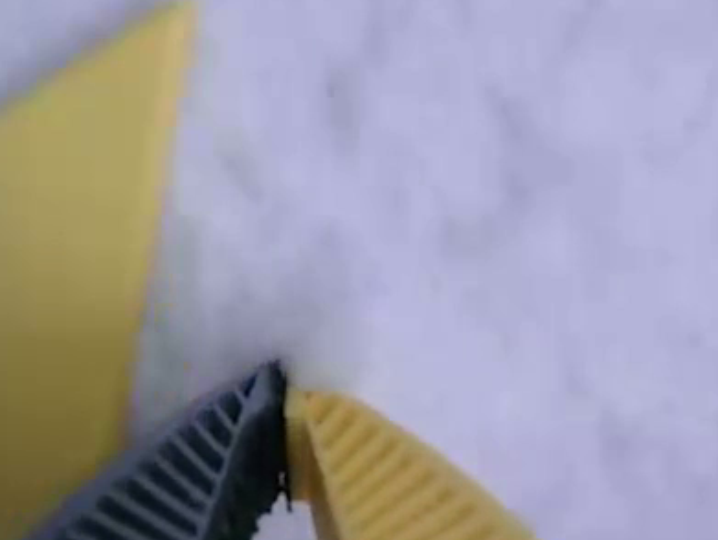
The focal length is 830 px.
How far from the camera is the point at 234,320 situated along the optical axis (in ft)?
0.38

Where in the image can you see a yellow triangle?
(2, 309)

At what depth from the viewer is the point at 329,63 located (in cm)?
10.7

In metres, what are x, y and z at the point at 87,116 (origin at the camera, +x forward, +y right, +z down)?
(0.102, -0.034, -0.019)

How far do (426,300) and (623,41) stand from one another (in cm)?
4.3

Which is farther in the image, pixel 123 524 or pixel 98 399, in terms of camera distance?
pixel 98 399

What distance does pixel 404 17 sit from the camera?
0.11 metres

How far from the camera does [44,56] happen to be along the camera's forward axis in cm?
10.6

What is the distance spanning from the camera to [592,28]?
10.7 cm

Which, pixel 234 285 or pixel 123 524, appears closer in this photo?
pixel 123 524

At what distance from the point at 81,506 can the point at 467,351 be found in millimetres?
56

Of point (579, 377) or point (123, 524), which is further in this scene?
point (579, 377)

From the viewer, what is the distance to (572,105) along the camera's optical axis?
11.0cm

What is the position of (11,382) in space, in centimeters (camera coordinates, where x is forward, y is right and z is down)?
(11.1, -4.7, 1.5)

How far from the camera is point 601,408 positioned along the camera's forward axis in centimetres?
12.3

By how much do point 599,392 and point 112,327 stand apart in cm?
7.0

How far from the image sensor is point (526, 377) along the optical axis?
0.12m
